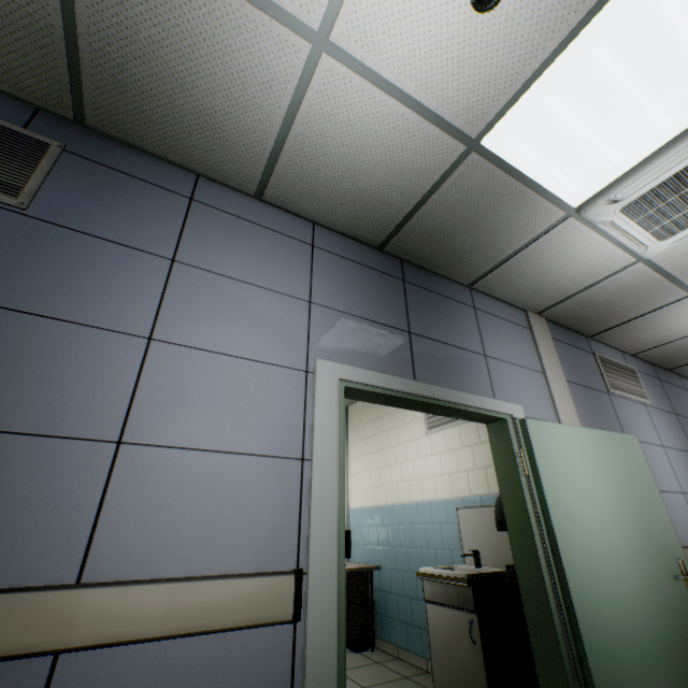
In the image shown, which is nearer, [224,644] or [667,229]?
[224,644]

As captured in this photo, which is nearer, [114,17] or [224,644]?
[224,644]

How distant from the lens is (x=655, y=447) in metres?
3.78

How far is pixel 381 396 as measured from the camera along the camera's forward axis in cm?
224

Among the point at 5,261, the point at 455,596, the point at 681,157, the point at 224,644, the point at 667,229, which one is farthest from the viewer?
the point at 455,596

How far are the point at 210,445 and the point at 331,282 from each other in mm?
1323

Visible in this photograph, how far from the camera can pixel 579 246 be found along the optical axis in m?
2.76

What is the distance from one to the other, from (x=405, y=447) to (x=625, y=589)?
2583mm

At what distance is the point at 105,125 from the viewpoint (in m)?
1.92

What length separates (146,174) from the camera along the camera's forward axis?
2.02 m

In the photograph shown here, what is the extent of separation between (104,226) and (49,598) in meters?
1.59

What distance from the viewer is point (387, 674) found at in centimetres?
349

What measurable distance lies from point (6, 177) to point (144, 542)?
1770 mm

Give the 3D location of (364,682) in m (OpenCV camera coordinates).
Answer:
(0.20, 3.26, 3.32)

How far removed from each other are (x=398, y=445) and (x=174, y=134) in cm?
425

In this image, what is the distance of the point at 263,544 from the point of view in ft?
4.97

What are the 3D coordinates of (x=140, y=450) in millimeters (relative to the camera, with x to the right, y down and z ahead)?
(-850, 446, 1436)

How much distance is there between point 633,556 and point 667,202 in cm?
251

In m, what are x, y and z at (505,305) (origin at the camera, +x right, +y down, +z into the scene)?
(1.63, -0.38, 3.46)

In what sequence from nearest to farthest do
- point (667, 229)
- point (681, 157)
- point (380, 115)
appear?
point (380, 115)
point (681, 157)
point (667, 229)

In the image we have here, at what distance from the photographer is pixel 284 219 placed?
7.95 ft

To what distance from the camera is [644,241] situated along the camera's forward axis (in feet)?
8.66

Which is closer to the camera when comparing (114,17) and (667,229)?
(114,17)
